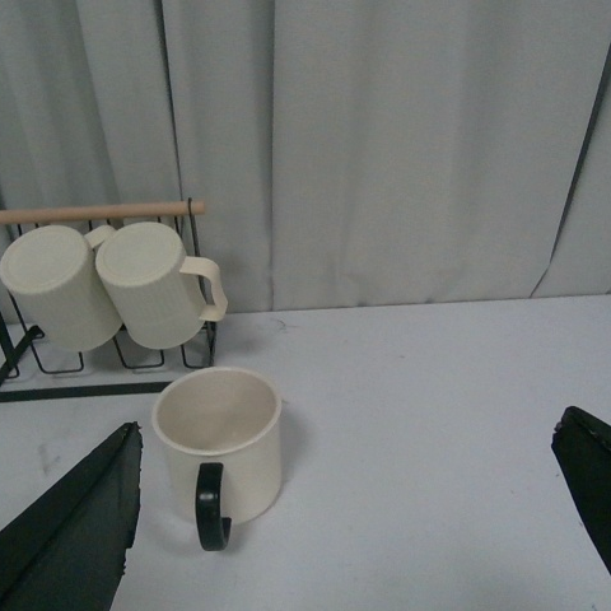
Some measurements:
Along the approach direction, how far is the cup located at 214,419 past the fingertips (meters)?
0.255 metres more.
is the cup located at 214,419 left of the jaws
yes
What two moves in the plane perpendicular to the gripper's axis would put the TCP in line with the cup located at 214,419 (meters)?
You'd move 0.071 metres to the left and 0.229 metres down.
